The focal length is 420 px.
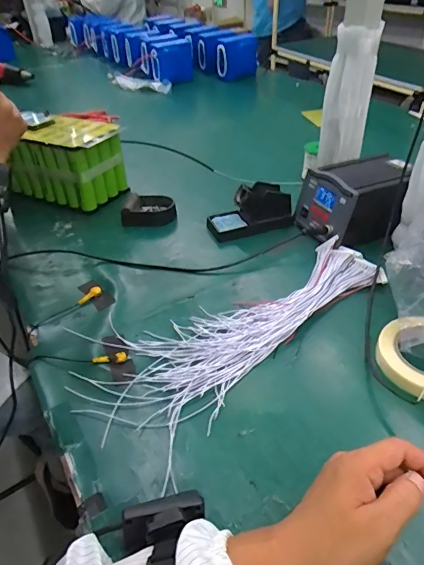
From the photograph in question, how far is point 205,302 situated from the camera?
61.8 centimetres

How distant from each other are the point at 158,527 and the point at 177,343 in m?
0.24

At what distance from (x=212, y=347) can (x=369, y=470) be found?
0.842ft

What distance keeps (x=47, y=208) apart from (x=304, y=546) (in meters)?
0.79

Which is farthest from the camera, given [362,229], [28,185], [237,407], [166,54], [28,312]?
[166,54]

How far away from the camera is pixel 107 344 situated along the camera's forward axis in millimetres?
548

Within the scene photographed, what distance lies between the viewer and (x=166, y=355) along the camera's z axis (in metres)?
0.54

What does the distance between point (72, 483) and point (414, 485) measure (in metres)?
0.31

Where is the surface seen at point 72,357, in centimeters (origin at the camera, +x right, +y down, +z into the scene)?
(-17.6, 9.4, 53.4)

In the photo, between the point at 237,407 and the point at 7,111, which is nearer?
the point at 237,407

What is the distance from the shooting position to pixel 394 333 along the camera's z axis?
535mm

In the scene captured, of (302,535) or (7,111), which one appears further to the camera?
(7,111)

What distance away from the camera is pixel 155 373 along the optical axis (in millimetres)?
512

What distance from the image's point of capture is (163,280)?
2.171ft

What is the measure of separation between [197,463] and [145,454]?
0.06m

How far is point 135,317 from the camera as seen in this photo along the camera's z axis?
0.60m

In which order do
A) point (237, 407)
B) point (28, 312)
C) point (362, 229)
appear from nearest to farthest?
point (237, 407) → point (28, 312) → point (362, 229)

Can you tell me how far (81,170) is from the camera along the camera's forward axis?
0.83 metres

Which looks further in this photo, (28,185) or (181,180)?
(181,180)

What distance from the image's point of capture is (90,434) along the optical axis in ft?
1.50

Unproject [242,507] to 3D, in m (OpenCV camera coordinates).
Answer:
(0.028, 0.211, 0.395)

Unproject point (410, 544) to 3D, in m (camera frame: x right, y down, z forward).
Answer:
(0.175, 0.231, 0.371)

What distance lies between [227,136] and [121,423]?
1.49 metres
